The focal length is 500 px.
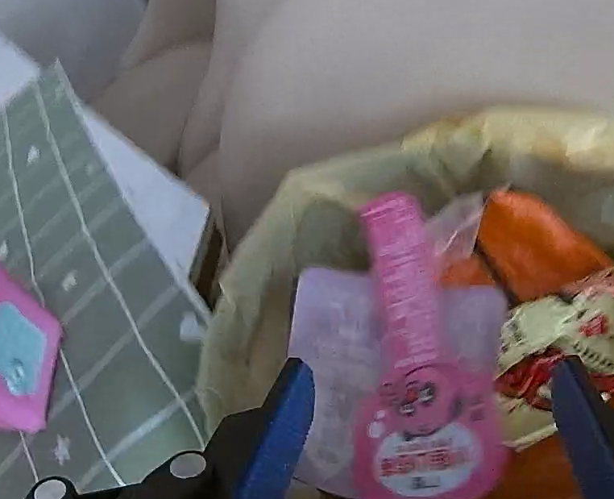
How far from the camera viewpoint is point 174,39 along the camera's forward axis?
1.20m

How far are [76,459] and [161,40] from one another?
1213 mm

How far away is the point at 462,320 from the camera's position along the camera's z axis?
147mm

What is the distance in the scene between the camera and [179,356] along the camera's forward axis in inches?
9.31

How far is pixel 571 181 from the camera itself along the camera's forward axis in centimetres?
18.5

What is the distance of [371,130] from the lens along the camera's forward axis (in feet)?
0.78

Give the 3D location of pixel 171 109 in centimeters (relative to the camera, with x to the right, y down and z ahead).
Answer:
(-30.4, -29.4, 102.3)

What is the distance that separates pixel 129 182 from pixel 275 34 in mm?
152

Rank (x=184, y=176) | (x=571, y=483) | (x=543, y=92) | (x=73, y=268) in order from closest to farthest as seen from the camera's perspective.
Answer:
(x=571, y=483) < (x=543, y=92) < (x=73, y=268) < (x=184, y=176)

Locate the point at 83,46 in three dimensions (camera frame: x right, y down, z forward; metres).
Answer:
(-1.074, -0.889, 1.991)

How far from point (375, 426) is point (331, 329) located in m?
0.04

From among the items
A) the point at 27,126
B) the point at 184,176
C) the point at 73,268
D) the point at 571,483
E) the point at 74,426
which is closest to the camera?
the point at 571,483

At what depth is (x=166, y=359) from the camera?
0.771 ft

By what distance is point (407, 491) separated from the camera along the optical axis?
0.12 meters

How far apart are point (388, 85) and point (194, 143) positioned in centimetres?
73.2

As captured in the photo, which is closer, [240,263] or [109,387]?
[240,263]

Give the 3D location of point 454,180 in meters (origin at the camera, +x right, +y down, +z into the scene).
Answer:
(0.065, -0.031, 0.213)

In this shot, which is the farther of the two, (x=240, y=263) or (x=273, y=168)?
(x=273, y=168)

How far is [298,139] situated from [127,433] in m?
0.17

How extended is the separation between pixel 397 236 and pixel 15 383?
0.20m

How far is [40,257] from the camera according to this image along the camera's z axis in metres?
0.32

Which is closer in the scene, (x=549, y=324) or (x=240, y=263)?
(x=549, y=324)

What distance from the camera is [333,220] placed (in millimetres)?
203
